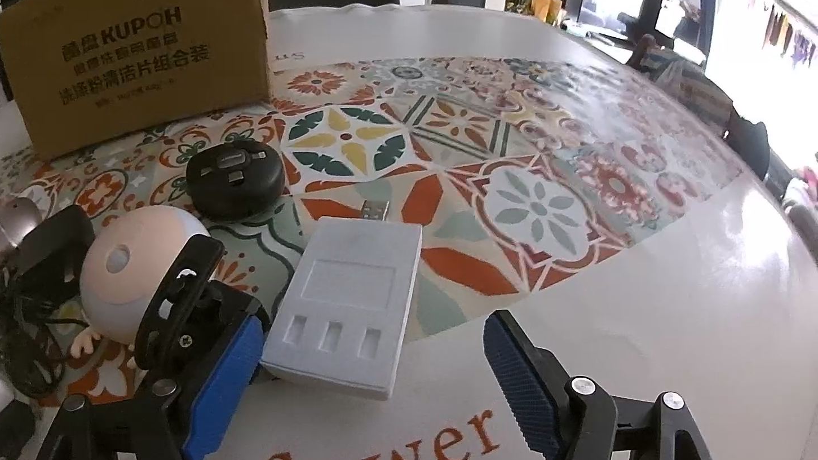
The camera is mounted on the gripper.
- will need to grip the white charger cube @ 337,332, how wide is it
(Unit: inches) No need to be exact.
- About 2in
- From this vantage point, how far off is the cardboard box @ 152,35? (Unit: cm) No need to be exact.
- About 18cm
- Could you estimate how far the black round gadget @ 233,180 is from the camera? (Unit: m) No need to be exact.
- About 0.16m
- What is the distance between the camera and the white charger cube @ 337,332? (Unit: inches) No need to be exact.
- About 5in
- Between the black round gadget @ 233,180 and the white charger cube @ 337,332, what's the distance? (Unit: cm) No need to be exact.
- About 9cm
